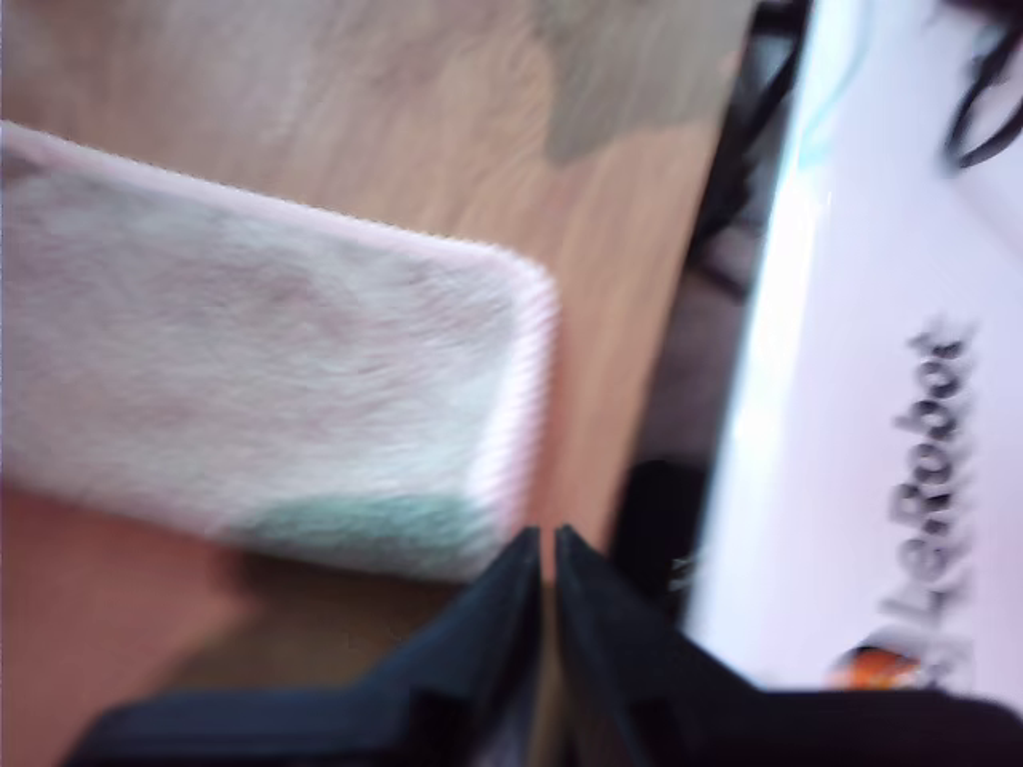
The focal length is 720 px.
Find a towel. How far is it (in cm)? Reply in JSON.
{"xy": [243, 368], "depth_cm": 26.6}
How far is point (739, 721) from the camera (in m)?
0.054
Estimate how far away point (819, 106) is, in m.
0.336
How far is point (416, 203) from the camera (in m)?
0.303
